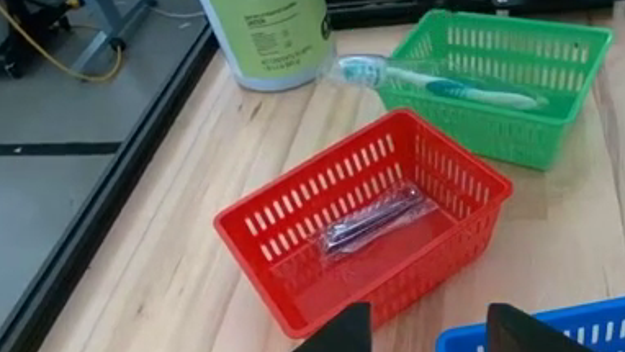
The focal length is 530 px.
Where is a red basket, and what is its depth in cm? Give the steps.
Pixel: (365, 243)
Edges: (326, 149), (421, 295)
Span in the image = sqrt((421 - 326)^2 + (295 - 149)^2) = 174 px
Real span ≈ 11.5 cm
Depth = focal length * real span / span in the image = 530 * 11.5 / 174 = 35.0 cm
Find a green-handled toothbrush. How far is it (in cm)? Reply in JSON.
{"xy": [439, 85], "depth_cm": 39.6}
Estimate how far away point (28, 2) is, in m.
2.541
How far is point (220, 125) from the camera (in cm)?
49.0
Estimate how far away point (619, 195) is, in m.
0.358
